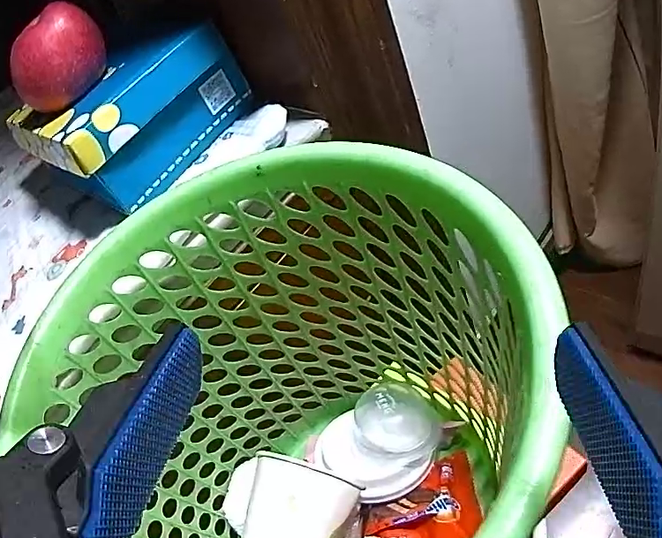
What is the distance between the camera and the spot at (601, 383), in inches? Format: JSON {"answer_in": 3}
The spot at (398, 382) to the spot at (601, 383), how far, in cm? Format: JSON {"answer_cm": 33}
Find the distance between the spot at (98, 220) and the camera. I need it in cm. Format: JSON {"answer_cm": 43}
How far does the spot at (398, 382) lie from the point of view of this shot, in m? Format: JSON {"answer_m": 0.41}
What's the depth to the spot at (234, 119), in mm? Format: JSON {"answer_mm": 444}
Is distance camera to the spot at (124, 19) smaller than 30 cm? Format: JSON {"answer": false}
